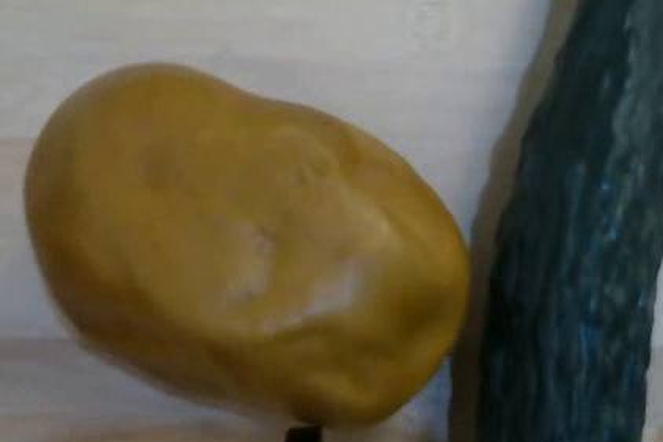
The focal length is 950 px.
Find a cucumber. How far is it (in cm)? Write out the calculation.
Position in the image: (578, 305)
Endpoints: (498, 251), (661, 262)
Size in the image = √((661 − 498)² + (262 − 251)²) = 163 px
Physical size ≈ 3.4 cm
Distance = focal length × physical size ÷ size in the image = 950 × 3.4 ÷ 163 = 19.8 cm
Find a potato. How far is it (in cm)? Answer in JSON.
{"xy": [242, 241], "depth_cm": 16.8}
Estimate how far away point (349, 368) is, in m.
0.168
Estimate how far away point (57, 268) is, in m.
0.176
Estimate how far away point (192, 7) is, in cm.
24.0
